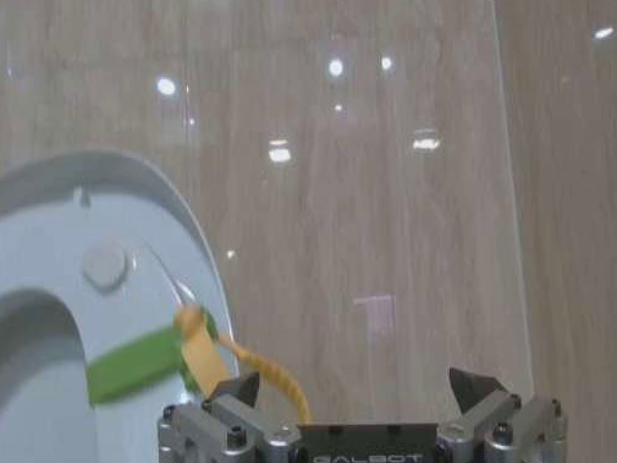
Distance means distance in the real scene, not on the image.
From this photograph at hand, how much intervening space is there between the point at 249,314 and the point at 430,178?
30.0cm

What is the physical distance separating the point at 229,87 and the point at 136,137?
0.506 feet

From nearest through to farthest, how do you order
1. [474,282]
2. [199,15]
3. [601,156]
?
1. [601,156]
2. [474,282]
3. [199,15]

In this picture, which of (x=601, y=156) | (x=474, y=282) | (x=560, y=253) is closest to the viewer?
(x=601, y=156)

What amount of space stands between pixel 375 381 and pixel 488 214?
24.0 cm

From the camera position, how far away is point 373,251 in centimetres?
55.8

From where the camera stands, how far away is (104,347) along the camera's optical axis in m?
0.274

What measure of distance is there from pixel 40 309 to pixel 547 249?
51.6 centimetres

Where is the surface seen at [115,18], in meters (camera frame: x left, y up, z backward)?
(0.307, 0.254, -0.663)

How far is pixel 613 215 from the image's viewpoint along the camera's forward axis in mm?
321

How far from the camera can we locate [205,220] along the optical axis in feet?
1.963

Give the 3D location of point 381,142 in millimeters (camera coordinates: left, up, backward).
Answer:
(-110, 100, -582)

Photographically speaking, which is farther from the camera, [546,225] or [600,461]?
[546,225]

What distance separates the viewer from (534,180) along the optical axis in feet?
1.573

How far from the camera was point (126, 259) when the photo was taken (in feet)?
0.993

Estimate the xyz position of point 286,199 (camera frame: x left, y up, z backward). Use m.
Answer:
(0.031, 0.035, -0.588)

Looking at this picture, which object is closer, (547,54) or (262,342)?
(547,54)

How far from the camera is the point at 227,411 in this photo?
14.4cm

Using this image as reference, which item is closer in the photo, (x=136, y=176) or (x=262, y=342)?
(x=136, y=176)

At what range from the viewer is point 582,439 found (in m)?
0.378

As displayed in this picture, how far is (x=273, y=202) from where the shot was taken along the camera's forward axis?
590mm

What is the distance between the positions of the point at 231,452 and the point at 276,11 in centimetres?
60.3

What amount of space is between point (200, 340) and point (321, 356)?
1.064ft
